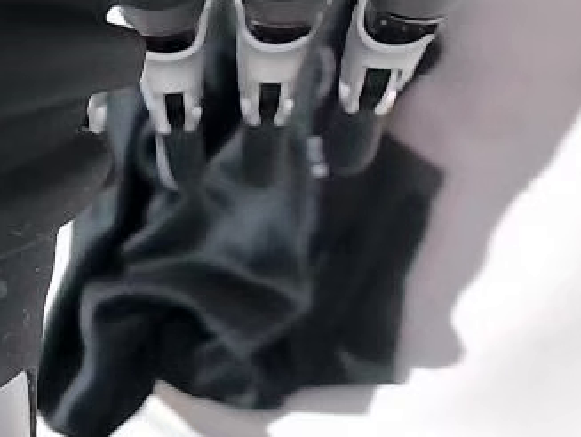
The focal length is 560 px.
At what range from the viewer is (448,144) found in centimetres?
27.3

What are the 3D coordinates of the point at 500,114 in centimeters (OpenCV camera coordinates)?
(8.4, -4.1, 26.5)

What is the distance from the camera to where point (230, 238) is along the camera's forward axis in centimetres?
25.6

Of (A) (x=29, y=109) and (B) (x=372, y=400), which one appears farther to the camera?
(B) (x=372, y=400)

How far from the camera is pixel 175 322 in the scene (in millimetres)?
258

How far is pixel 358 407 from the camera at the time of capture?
0.279 metres

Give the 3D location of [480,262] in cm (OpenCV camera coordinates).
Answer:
(8.0, 2.0, 25.9)

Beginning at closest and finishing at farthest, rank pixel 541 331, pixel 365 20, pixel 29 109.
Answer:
pixel 29 109 < pixel 365 20 < pixel 541 331

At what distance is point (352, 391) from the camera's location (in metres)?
0.280

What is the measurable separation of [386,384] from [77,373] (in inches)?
6.08

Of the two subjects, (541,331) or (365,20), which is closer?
(365,20)

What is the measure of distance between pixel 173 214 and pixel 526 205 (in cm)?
14.8

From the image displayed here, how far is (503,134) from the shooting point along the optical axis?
10.33 inches

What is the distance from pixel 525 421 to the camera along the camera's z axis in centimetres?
25.5

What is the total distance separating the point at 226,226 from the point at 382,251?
0.070 m

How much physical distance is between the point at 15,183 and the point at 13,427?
0.036 m

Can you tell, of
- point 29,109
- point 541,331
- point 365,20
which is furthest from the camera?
point 541,331

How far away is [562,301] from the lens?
247 millimetres

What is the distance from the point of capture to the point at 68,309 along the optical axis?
279 millimetres

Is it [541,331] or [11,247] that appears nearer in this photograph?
[11,247]

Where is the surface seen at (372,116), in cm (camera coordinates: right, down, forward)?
(2.0, -2.6, 16.0)

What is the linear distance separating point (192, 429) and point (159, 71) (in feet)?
0.812

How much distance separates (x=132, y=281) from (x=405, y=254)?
0.125 metres
